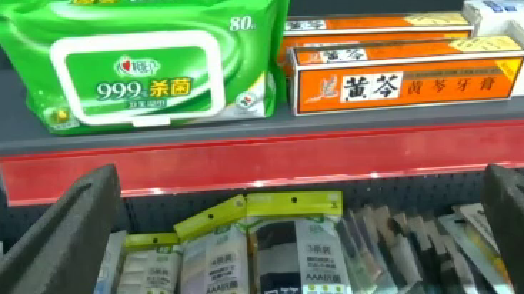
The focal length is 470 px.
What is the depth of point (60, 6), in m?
0.32
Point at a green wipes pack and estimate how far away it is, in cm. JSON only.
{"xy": [140, 52], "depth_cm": 33.2}
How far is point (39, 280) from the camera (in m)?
0.09
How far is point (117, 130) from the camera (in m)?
0.38
